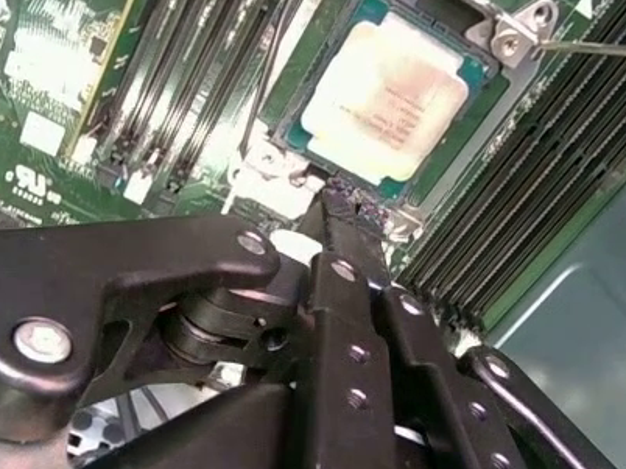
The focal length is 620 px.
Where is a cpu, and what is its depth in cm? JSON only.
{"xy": [393, 94], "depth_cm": 19.4}
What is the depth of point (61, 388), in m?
0.067
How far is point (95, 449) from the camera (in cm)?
28.6
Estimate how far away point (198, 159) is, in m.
0.215
